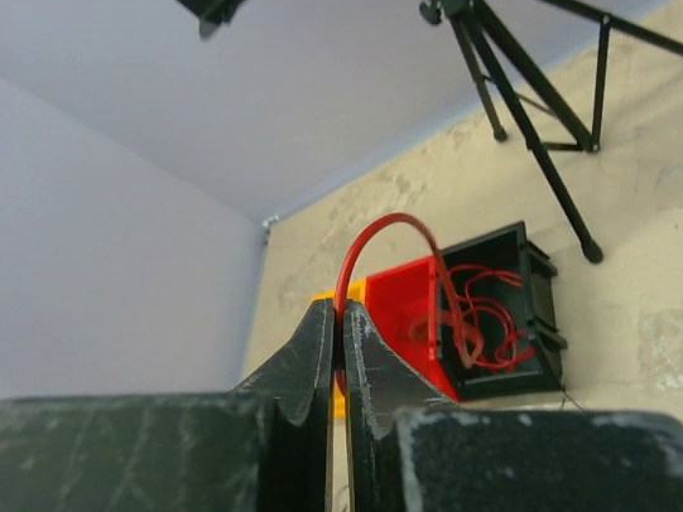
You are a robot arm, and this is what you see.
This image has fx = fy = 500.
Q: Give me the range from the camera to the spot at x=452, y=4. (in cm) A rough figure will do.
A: Close to 43 cm.
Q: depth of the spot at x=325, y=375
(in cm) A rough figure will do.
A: Close to 9 cm.
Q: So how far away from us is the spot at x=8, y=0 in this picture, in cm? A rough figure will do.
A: Close to 77 cm.
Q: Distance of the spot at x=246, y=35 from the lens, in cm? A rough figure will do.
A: Maybe 78 cm.
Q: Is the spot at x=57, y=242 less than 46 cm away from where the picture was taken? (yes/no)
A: No.
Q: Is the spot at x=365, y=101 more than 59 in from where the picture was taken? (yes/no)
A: No.
